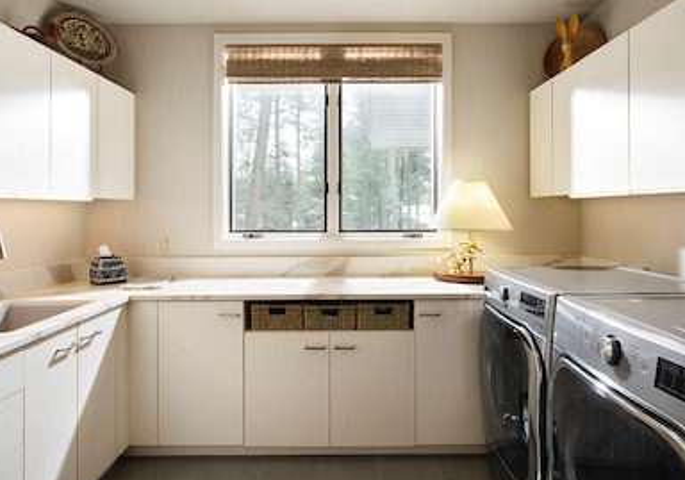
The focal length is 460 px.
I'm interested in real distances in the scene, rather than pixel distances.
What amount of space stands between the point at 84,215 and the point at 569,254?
3062 millimetres

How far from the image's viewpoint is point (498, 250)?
284 centimetres

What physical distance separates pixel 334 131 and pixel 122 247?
1.52 metres

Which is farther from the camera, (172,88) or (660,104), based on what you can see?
(172,88)

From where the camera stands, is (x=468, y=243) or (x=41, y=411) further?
(x=468, y=243)

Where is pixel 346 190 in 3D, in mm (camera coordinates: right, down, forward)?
(46, -325, 3005)

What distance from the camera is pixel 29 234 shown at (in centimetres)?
253

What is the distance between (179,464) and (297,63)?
233 centimetres

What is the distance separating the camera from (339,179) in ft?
9.82

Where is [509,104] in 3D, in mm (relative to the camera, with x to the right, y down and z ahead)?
(1067, -858, 2822)

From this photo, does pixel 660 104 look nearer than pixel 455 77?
Yes

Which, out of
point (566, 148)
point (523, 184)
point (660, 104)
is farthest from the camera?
point (523, 184)

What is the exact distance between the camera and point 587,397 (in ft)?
3.56

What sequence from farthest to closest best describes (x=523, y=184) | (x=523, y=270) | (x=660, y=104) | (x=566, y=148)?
1. (x=523, y=184)
2. (x=566, y=148)
3. (x=523, y=270)
4. (x=660, y=104)

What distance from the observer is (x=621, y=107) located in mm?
1773

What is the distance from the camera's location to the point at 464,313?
225cm

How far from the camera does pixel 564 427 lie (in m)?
1.22

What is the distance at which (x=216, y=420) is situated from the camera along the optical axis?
7.70ft

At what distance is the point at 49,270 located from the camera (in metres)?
2.64

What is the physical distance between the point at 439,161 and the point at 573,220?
0.94 metres

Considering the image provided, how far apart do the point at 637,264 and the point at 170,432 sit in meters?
2.47

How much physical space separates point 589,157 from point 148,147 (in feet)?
8.36

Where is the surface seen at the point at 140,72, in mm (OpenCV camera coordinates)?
(-1238, -1044, 3006)
